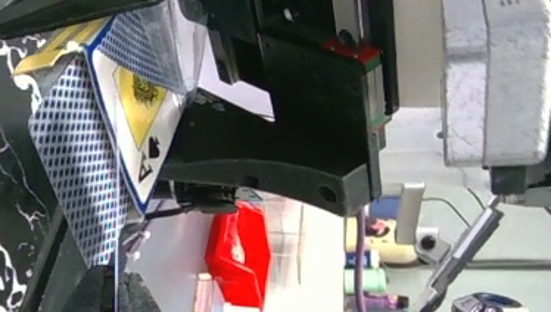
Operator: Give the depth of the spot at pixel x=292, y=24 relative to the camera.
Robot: 24.2 cm.
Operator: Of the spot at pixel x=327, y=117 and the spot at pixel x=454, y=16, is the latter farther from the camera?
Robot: No.
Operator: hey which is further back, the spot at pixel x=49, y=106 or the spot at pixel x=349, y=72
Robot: The spot at pixel x=349, y=72.
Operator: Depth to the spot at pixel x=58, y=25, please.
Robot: 21.5 cm.
